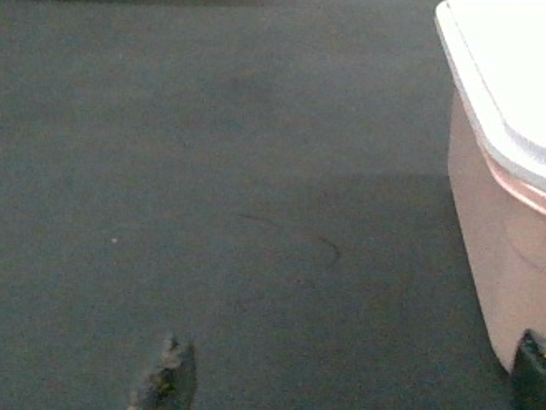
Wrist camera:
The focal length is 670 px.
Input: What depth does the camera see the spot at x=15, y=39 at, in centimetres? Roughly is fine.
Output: 95 cm from the camera.
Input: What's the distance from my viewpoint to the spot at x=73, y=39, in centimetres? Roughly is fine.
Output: The spot at x=73, y=39 sits about 95 cm away.
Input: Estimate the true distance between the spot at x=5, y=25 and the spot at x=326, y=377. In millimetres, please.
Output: Approximately 831 mm.
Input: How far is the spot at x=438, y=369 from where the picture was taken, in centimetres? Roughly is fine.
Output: 40 cm.
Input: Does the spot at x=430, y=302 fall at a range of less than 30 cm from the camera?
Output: no
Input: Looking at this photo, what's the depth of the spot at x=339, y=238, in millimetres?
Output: I'd estimate 516 mm.
